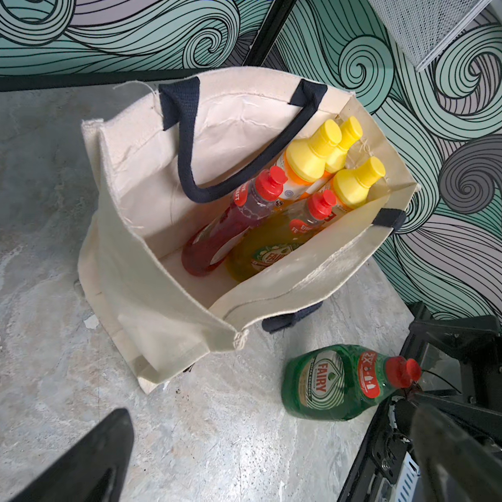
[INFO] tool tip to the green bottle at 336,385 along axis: 19 centimeters
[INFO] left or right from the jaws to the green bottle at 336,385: Right
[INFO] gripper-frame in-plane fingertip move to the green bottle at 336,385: Right 8 centimeters, down 21 centimeters
